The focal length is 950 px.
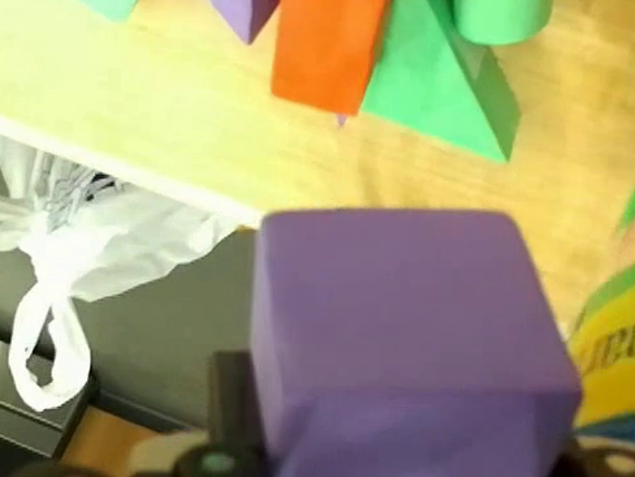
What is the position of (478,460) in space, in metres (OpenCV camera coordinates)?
(0.021, 0.030, 0.130)

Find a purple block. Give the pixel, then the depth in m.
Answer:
(413, 327), 0.129 m

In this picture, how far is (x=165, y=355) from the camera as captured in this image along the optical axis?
2.59 metres

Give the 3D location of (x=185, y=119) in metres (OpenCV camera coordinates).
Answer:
(-0.073, -0.065, 0.525)

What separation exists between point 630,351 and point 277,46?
9.12 inches

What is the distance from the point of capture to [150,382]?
8.896 feet

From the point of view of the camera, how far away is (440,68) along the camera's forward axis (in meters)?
0.41

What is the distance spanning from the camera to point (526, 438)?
12.9cm

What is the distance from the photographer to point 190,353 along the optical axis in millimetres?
2545

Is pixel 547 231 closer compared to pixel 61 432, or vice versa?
pixel 547 231

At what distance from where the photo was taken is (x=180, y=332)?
2492mm

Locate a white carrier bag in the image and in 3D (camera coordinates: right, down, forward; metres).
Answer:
(87, 261), at (-0.200, 0.019, 0.816)

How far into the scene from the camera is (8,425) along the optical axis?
2515 millimetres

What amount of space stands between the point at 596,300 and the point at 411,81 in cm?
22.8

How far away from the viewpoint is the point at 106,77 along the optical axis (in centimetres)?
52.2

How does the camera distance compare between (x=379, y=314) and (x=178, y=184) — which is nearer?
(x=379, y=314)

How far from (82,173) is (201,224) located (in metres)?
0.16

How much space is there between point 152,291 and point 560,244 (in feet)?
6.43
